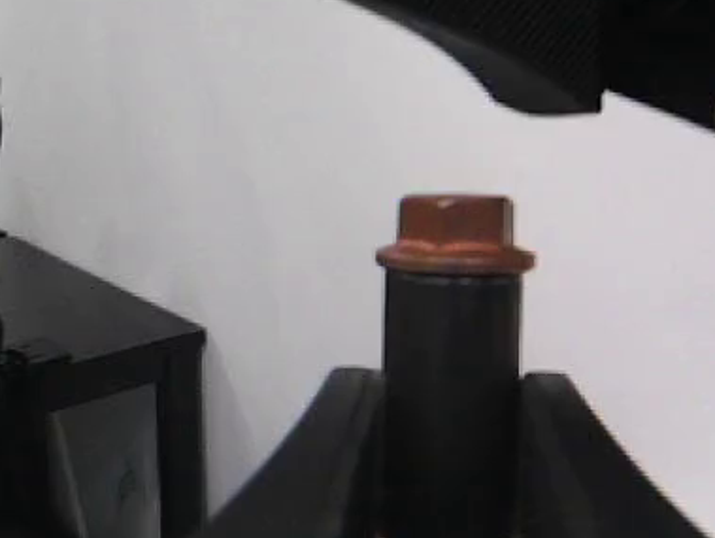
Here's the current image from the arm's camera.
true distance point (x=182, y=440) to the black sleeve @ (x=449, y=399) - 152 centimetres
distant one of the black sleeve @ (x=449, y=399), point (x=93, y=51) - point (x=93, y=51)
direct distance point (x=55, y=437)–point (x=93, y=51) - 88 centimetres
point (x=25, y=180) camera range - 193 centimetres
nearer the camera, point (x=176, y=112) or point (x=76, y=187) - point (x=176, y=112)
camera-to-point (x=55, y=437) distance - 207 centimetres
